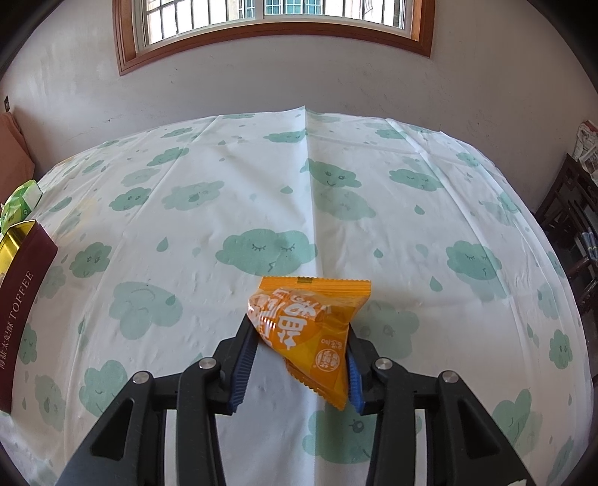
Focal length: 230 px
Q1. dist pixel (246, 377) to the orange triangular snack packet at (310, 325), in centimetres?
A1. ~3.5 cm

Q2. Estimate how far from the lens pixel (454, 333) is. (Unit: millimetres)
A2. ~121 mm

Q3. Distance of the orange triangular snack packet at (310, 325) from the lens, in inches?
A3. ~3.5 in

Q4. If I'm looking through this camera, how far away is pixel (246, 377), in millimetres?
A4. ~86 mm

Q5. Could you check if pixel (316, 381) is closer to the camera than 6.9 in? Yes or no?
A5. Yes

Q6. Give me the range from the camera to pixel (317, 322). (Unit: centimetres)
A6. ~9.0 cm

